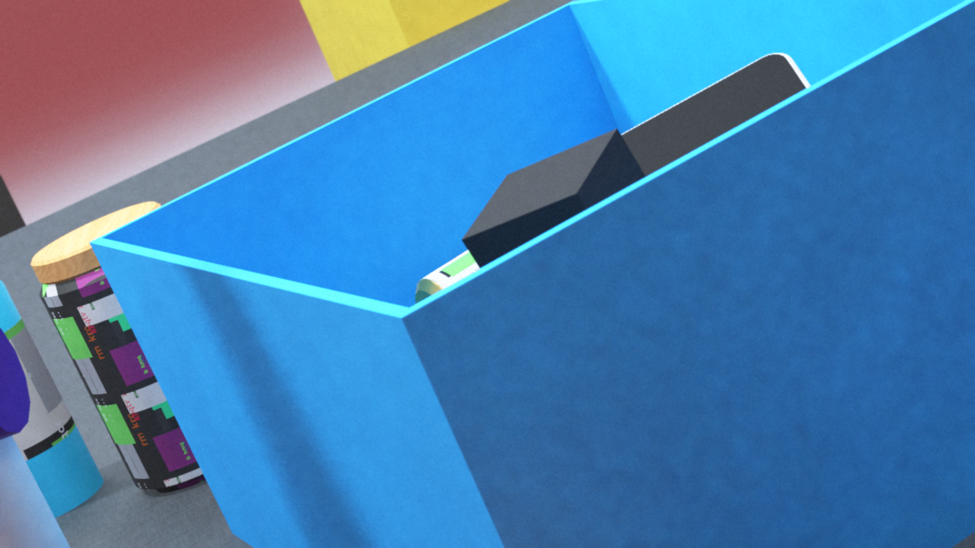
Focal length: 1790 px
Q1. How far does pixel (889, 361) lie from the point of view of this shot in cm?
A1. about 60.7 centimeters

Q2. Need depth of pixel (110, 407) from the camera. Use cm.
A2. about 102.2 centimeters

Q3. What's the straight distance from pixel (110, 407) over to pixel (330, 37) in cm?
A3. about 207.8 centimeters

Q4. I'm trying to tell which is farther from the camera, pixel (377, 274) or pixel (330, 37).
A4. pixel (330, 37)

